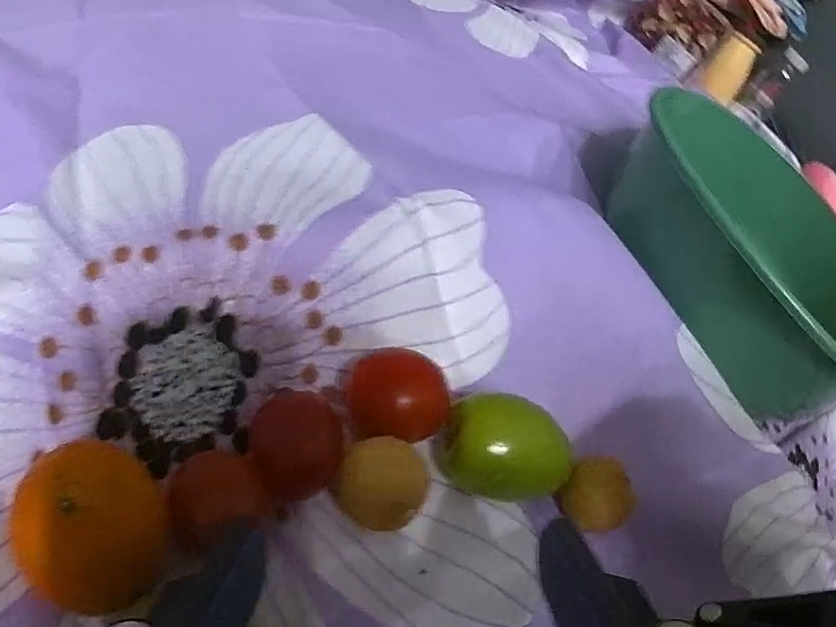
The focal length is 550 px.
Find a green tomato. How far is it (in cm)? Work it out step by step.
Position in the image: (504, 447)
Opposite edges: (494, 499), (522, 397)
Apparent span = √((522 - 494)² + (499 - 397)²) = 106 px
Physical span ≈ 3.2 cm
Distance from the camera = focal length · physical span / apparent span = 550 · 3.2 / 106 = 16.6 cm
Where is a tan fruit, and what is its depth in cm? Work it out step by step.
Position in the image: (384, 485)
Opposite edges: (365, 528), (399, 439)
Apparent span = √((399 - 365)² + (528 - 439)²) = 95 px
Physical span ≈ 2.7 cm
Distance from the camera = focal length · physical span / apparent span = 550 · 2.7 / 95 = 15.6 cm
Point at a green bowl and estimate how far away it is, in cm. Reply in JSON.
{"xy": [765, 274], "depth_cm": 17.3}
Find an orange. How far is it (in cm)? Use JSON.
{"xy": [89, 527], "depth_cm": 10.3}
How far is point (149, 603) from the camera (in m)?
0.111
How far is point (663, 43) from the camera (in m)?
0.493
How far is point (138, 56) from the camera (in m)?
0.226
